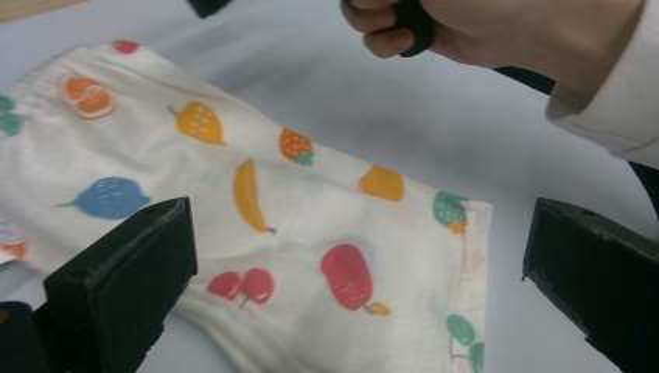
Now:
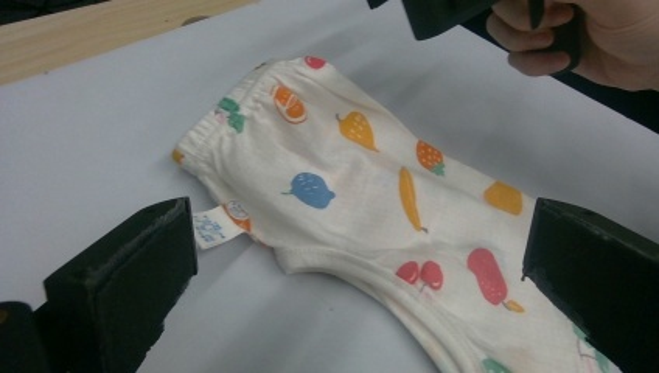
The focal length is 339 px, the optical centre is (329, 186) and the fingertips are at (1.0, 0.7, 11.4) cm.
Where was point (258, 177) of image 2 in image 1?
[31, 189]
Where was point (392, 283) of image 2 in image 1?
[203, 302]
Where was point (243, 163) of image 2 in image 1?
[14, 174]
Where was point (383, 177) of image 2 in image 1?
[212, 174]
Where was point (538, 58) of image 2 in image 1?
[385, 38]
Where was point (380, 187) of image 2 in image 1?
[207, 185]
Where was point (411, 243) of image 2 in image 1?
[247, 248]
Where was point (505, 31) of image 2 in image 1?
[351, 11]
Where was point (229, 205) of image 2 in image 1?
out of view
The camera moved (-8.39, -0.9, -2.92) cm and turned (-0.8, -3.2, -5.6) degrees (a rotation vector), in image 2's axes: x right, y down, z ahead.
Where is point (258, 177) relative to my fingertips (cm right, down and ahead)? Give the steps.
Match in image 1: (31, 189)
Lens distortion: small
With the camera's turn undone = (31, 189) rotated by (0.8, 3.2, 5.6) degrees = (64, 157)
Parallax in x = 64 - 258 = -194 px
Pixels from centre = 64 - 329 = -265 px
Depth = (focal length * move right - pixels from centre * move ahead) / parallax = (339 * (-8.39) - (-265) * (-2.92)) / (-194) = (-2844.21 - 773.8) / (-194) = -3618.01 / (-194) = 18.6 cm
Right of the camera = (x - centre x) * depth / focal length = (258 - 329) * 18.6 / 339 = -3.9 cm
Down from the camera = (y - centre y) * depth / focal length = (177 - 186) * 18.6 / 339 = -0.5 cm
From the fingertips = (right, down, depth) - fingertips = (-3.9, -0.5, 18.6) - (1.0, 0.7, 11.4) = (-4.9, -1.2, 7.2) cm
Is that point where the fingertips would close? no
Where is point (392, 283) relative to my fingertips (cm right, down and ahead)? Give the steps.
Match in image 1: (203, 302)
Lens distortion: small
With the camera's turn undone = (203, 302) rotated by (0.8, 3.2, 5.6) degrees = (214, 283)
Parallax in x = 214 - 392 = -178 px
Pixels from centre = 214 - 329 = -115 px
Depth = (focal length * move right - pixels from centre * move ahead) / parallax = (339 * (-8.39) - (-115) * (-2.92)) / (-178) = (-2844.21 - 335.8) / (-178) = -3180.01 / (-178) = 17.9 cm
Right of the camera = (x - centre x) * depth / focal length = (392 - 329) * 17.9 / 339 = 3.3 cm
Down from the camera = (y - centre y) * depth / focal length = (283 - 186) * 17.9 / 339 = 5.1 cm
From the fingertips = (right, down, depth) - fingertips = (3.3, 5.1, 17.9) - (1.0, 0.7, 11.4) = (2.3, 4.4, 6.5) cm
Is that point where the fingertips would close? no
